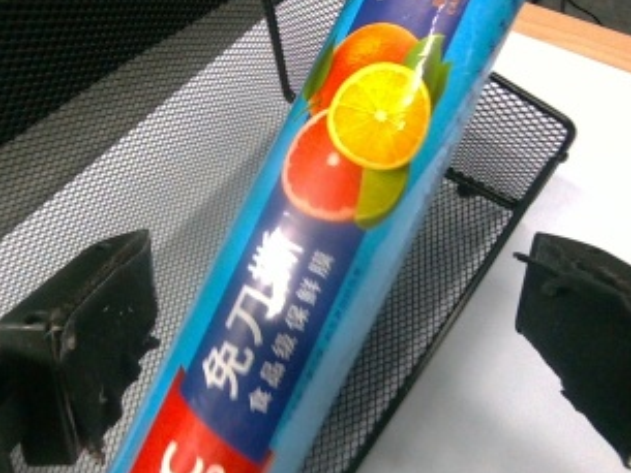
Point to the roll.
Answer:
(298, 298)

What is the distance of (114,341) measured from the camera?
0.241 ft

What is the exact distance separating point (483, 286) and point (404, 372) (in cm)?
6.3

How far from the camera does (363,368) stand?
8.71 inches

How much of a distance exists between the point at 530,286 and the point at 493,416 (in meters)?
0.145

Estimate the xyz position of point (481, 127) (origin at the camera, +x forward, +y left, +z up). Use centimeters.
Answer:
(22.1, -7.9, 5.3)

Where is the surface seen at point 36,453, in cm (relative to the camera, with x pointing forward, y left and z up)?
(6.6, 4.2, -3.3)

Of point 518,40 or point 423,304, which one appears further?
point 518,40

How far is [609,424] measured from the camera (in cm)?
7.5

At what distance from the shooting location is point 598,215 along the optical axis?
251 millimetres

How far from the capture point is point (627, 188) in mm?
257

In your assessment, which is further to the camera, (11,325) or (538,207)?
(538,207)

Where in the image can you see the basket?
(61, 164)

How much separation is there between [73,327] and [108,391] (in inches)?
0.61

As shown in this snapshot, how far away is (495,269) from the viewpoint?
0.242 m

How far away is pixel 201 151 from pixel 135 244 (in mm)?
223

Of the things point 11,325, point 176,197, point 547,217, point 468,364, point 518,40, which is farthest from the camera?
point 518,40

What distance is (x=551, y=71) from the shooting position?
0.301m

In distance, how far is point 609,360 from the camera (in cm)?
7.4
